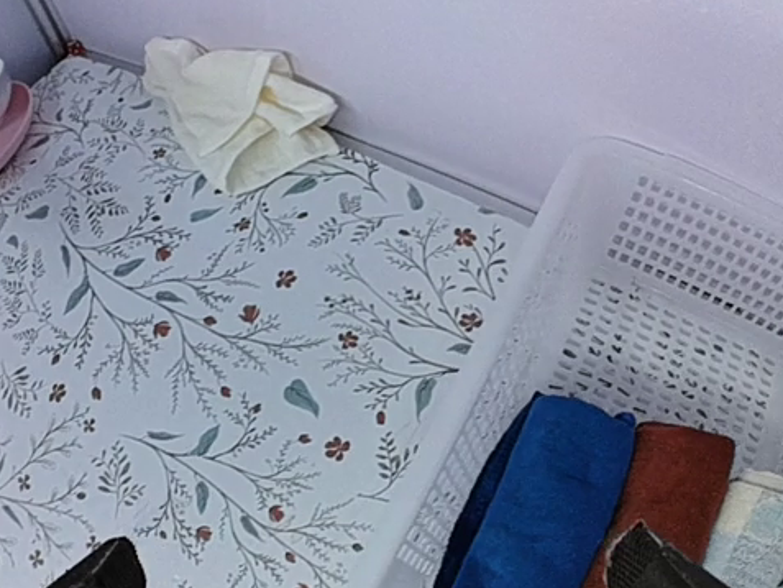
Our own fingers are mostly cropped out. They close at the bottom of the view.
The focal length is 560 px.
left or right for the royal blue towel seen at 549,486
right
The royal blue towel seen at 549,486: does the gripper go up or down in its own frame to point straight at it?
down
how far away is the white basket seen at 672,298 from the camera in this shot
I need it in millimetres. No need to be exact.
391
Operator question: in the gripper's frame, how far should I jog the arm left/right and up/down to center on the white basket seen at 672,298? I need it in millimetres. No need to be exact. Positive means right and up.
234, -88
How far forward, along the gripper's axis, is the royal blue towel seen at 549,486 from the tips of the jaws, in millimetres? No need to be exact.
147
